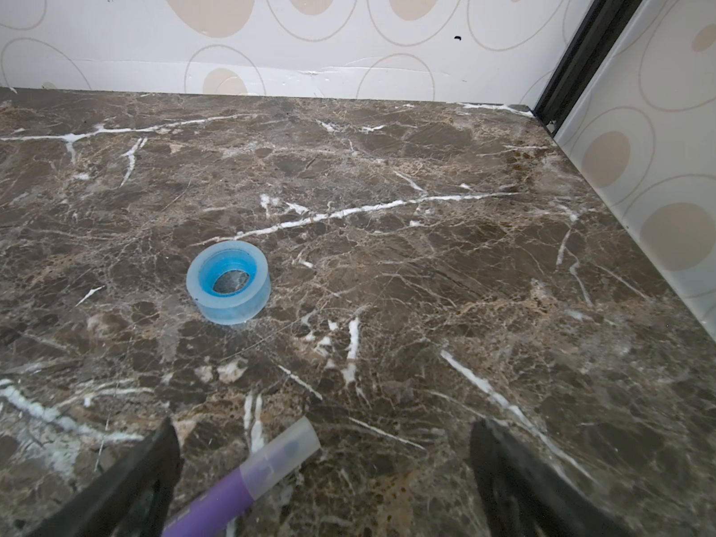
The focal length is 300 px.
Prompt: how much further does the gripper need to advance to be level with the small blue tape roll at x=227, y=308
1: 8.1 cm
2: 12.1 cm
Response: 1

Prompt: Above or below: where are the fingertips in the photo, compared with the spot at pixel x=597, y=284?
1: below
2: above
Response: 1

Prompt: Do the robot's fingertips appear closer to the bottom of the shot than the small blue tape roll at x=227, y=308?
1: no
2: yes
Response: 2

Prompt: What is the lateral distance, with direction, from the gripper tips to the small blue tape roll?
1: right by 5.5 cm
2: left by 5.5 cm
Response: 2

